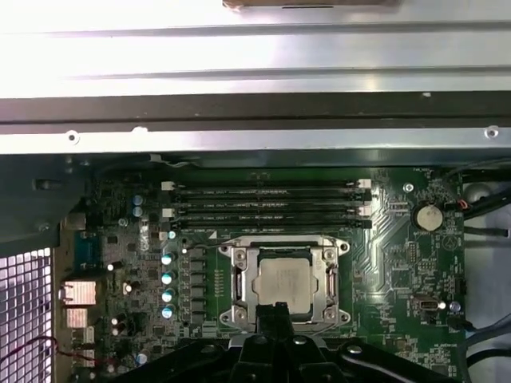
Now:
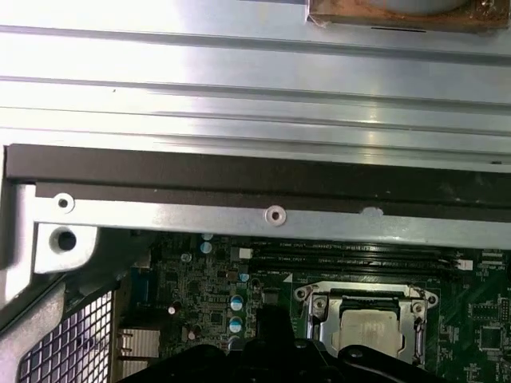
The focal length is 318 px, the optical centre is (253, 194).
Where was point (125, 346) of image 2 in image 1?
[67, 296]
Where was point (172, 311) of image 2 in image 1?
[111, 268]
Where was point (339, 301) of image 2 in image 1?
[257, 251]
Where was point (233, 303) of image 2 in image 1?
[164, 258]
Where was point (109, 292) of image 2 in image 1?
[47, 248]
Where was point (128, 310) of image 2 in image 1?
[73, 268]
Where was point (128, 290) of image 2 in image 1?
[71, 251]
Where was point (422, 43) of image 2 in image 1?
[330, 17]
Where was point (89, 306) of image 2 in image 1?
[22, 257]
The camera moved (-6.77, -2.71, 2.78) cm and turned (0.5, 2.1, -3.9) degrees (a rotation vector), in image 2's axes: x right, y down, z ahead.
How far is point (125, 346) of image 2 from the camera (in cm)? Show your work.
Same point in image 1: (67, 296)
Lens distortion: small
Without the rotation = (67, 296) rotated by (-0.5, -2.1, 3.9) degrees = (44, 288)
Parallax in x = 44 - 125 = -81 px
Pixels from centre = 44 - 253 = -209 px
Depth = (focal length · move right - pixels from centre · move ahead) / parallax = (318 · (-6.77) - (-209) · 2.78) / (-81) = (-2152.86 - (-581.02)) / (-81) = -1571.84 / (-81) = 19.4 cm
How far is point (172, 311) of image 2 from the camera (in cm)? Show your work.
Same point in image 1: (111, 268)
Lens distortion: small
Without the rotation = (111, 268) rotated by (-0.5, -2.1, 3.9) degrees = (92, 262)
Parallax in x = 92 - 172 = -80 px
Pixels from centre = 92 - 253 = -161 px
Depth = (focal length · move right - pixels from centre · move ahead) / parallax = (318 · (-6.77) - (-161) · 2.78) / (-80) = (-2152.86 - (-447.58)) / (-80) = -1705.28 / (-80) = 21.3 cm
